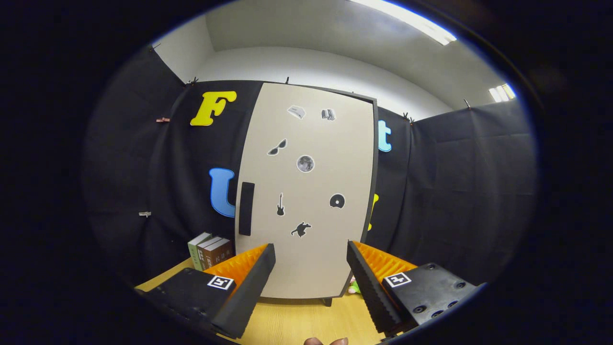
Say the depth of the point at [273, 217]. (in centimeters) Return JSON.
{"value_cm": 27.6}

